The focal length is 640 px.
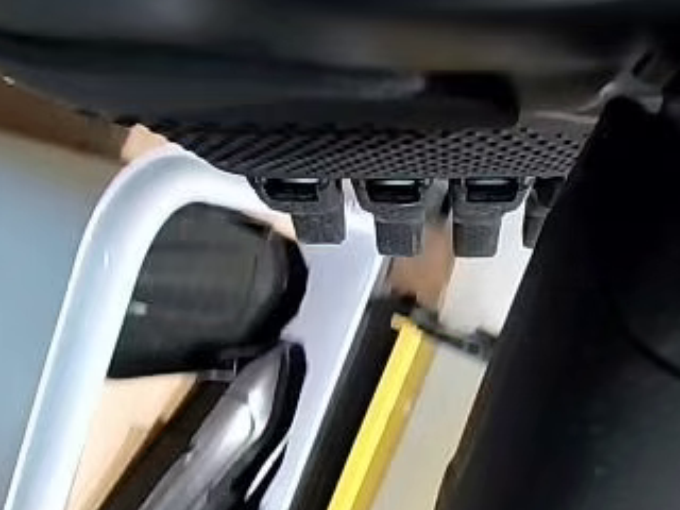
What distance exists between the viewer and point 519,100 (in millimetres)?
61

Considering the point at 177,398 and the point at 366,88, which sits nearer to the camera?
the point at 366,88

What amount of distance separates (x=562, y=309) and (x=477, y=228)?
0.276 feet

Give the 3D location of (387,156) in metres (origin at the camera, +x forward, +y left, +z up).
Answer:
(0.097, -0.007, 0.015)

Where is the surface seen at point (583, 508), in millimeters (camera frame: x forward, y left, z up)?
(61, -24, -26)

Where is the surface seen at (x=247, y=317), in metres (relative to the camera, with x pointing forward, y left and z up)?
(0.602, 0.080, -0.058)

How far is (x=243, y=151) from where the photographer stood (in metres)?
0.101

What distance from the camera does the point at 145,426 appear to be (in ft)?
1.789

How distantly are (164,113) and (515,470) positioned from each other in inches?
2.00

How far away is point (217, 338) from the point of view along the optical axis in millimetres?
575

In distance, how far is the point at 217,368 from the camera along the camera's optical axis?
1.893ft

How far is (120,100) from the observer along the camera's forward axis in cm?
6.7

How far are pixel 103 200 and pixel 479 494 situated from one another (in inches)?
12.36

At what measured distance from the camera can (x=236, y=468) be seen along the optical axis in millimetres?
630

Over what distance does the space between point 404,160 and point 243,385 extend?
0.517 meters

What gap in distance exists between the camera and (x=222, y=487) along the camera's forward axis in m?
0.618

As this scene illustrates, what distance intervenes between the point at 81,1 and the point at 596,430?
57mm

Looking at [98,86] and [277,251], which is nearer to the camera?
[98,86]

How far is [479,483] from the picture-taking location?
0.229 feet

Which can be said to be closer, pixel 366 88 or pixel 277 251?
pixel 366 88

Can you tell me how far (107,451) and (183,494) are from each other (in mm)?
80
